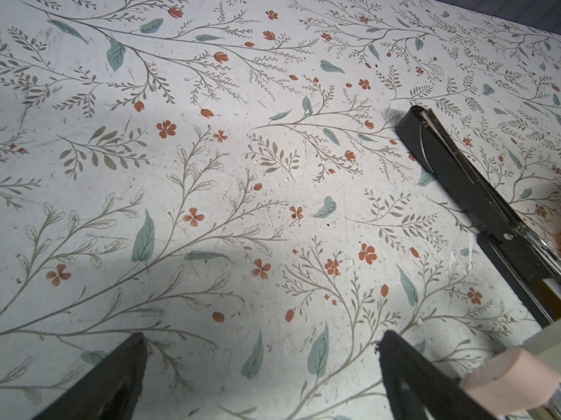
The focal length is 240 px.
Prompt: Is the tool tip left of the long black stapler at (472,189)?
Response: Yes.

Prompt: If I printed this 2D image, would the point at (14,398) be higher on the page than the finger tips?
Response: No.

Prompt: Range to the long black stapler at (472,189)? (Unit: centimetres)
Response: 22.5 centimetres.

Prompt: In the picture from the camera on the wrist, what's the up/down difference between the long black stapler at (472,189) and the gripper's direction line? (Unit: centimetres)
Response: 0.3 centimetres up.

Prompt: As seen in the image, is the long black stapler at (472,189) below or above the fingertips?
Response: Above.

